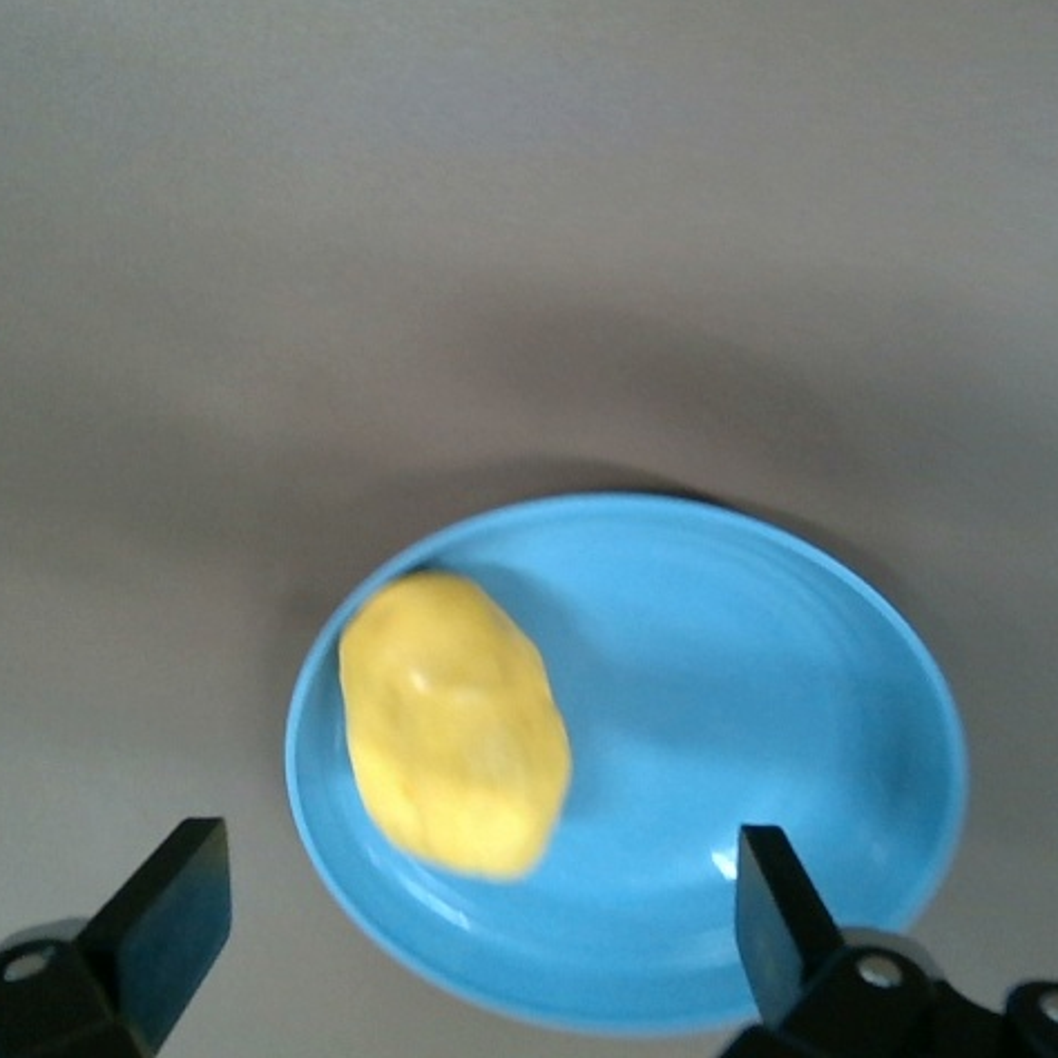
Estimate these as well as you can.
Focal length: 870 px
For a two-finger grasp, how wide is the potato (m)? Around 0.056 m, I'd say.
What's the biggest dimension of the potato (m)? I'd guess 0.088 m.
Tell me which of the plate and the potato is more distant from the lens. The plate is deeper.
